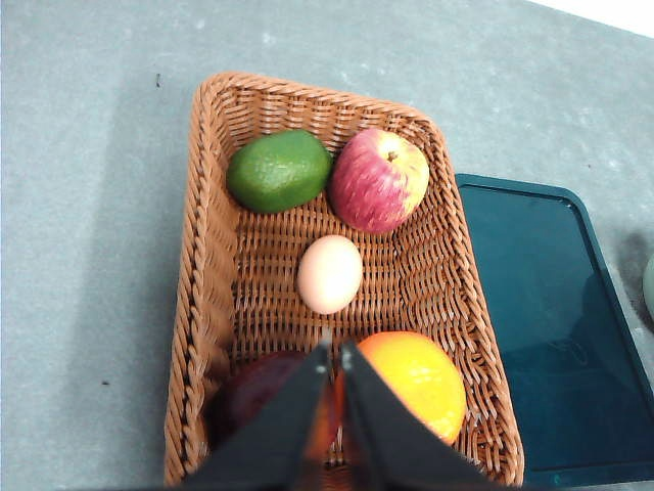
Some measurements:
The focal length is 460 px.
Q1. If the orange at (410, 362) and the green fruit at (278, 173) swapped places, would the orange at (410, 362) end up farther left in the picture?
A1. yes

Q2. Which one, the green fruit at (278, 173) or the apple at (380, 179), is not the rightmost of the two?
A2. the green fruit

